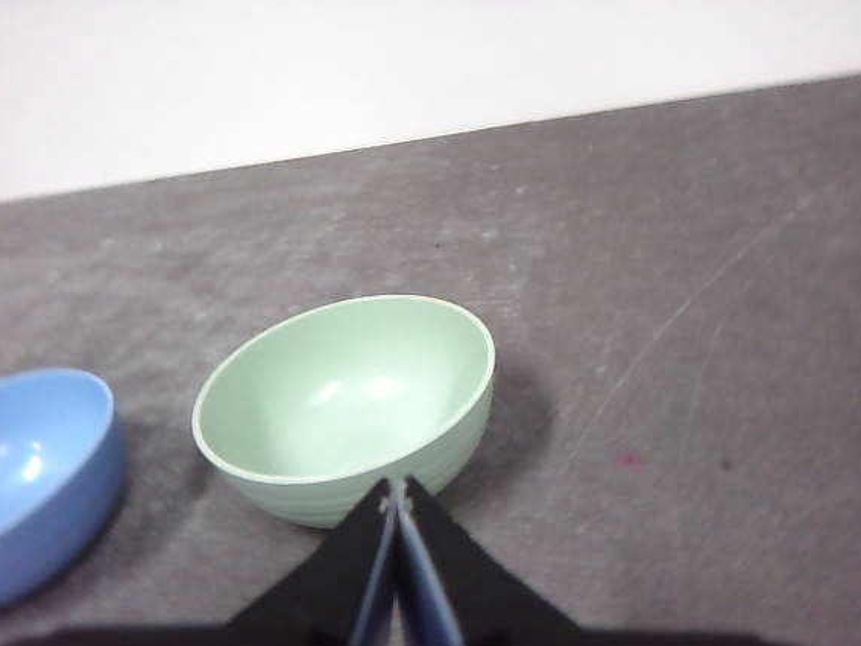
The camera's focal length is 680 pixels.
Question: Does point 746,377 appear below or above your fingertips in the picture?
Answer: above

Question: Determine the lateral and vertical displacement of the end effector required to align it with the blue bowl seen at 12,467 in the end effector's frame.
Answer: left 20.7 cm, down 11.5 cm

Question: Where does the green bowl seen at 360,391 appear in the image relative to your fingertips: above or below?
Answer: above

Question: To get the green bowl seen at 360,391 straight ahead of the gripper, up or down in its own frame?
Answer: down

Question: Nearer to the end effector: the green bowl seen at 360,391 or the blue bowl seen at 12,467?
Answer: green bowl

